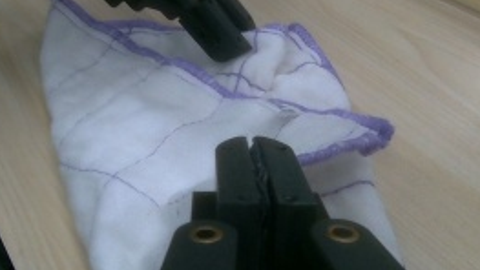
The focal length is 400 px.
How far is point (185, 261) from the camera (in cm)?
6.3
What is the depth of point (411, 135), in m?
0.21
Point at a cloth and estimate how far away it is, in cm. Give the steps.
Location: (146, 103)
Endpoints: (55, 143), (350, 101)
Apparent size = √((350 − 55)² + (143 − 101)²) = 298 px
True size ≈ 16.0 cm
Depth = focal length × true size ÷ apparent size = 400 × 16.0 ÷ 298 = 21.5 cm
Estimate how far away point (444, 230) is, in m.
0.18
